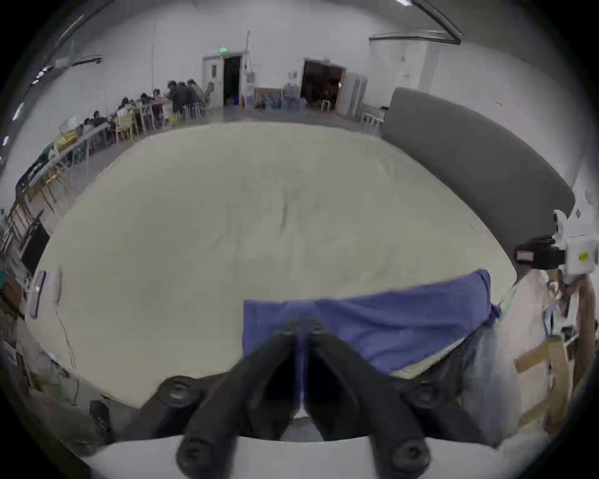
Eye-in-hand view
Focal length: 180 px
> Judge whether the spot at (345, 242) lies more than 30 inches away from the camera.
No
> Which of the two, the spot at (178, 292) or the spot at (333, 86), is further from the camera?
spot at (333, 86)
> The spot at (220, 145) and the spot at (153, 298): distance? (Unit: inches) Roughly is fine.
28
> Is the spot at (399, 308) less than 5 inches out from the lens?
No
> Given 5 inches, is the spot at (153, 298) nearer the camera than that?
No
> Please tell me the depth of the spot at (220, 145) as seen from the camera. (Unit: inches) Roughly is fine.
27
> Where along the depth axis is the spot at (434, 244), counting from the camera? (Unit: inches) Roughly is fine.
17
